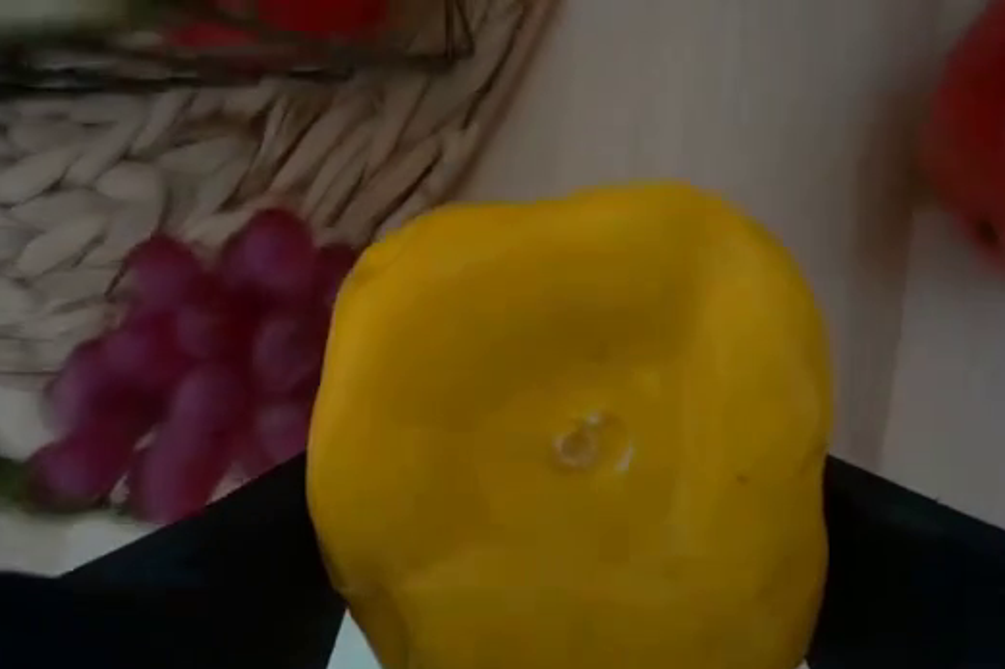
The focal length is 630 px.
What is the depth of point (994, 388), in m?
0.169
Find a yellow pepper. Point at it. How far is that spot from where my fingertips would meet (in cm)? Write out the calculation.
Where the fingertips would meet: at (567, 461), depth ≈ 11.0 cm
Yellow pepper: at (571, 421), depth ≈ 7.8 cm
Forward = object depth − fingertip depth = 7.8 − 11.0 = -3.2 cm
Right of the fingertips ≈ -0.2 cm
Down from the fingertips ≈ -1.1 cm
Straight-line distance = √(forward² + right² + down²) = √((-3.2)² + (-0.2)² + (-1.1)²) = 3.4 cm
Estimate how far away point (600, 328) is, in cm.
7.7
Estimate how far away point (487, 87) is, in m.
0.179
